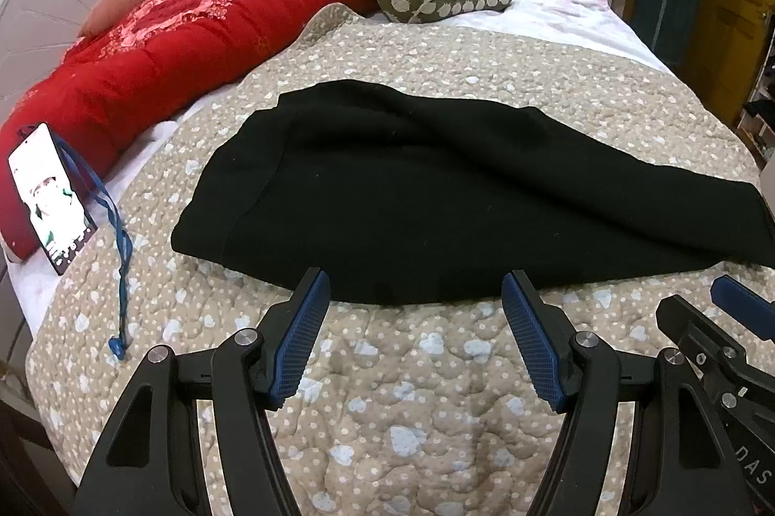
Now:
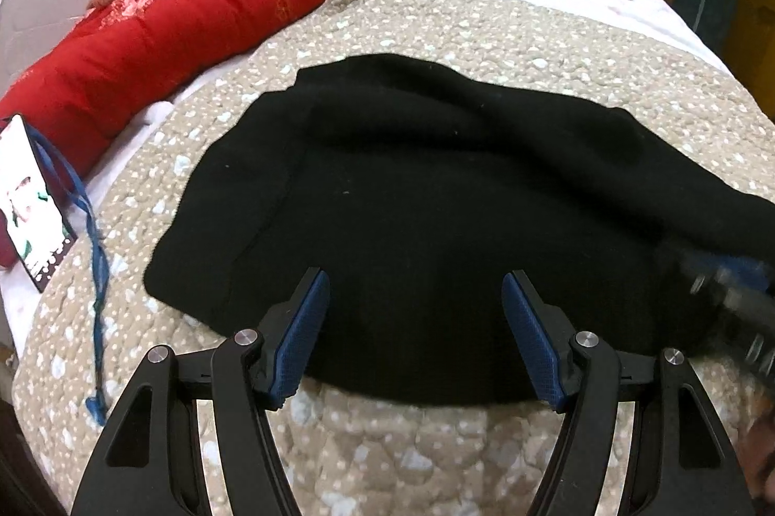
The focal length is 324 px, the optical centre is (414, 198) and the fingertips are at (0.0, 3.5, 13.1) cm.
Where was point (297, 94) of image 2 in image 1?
[279, 112]
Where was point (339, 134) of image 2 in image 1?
[310, 138]
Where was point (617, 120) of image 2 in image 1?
[518, 115]
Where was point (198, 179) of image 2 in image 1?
[208, 174]
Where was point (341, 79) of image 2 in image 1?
[313, 100]
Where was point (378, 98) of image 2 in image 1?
[342, 112]
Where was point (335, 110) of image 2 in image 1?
[308, 122]
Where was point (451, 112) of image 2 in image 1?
[395, 120]
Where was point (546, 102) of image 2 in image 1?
[465, 108]
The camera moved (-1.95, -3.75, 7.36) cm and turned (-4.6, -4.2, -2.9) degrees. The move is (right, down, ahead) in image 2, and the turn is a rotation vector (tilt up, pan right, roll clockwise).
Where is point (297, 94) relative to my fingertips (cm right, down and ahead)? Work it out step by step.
Match in image 1: (279, 112)
Lens distortion: too large to triangulate
Depth by eye ~ 20.4 cm
Right of the camera ~ -8.0 cm
Down from the camera ~ -7.1 cm
Offset = (right, down, depth) - fingertips = (-8.0, -7.1, 20.4) - (0.0, 3.5, 13.1) = (-8.0, -10.6, 7.3) cm
Would the fingertips close on that exact spot? no
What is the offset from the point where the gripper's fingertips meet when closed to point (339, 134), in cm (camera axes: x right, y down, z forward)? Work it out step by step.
Match in image 1: (310, 138)
Lens distortion: too large to triangulate
Depth by eye ~ 19.4 cm
Right of the camera ~ -4.6 cm
Down from the camera ~ -4.0 cm
Offset = (right, down, depth) - fingertips = (-4.6, -4.0, 19.4) - (0.0, 3.5, 13.1) = (-4.6, -7.5, 6.3) cm
Would the fingertips close on that exact spot? no
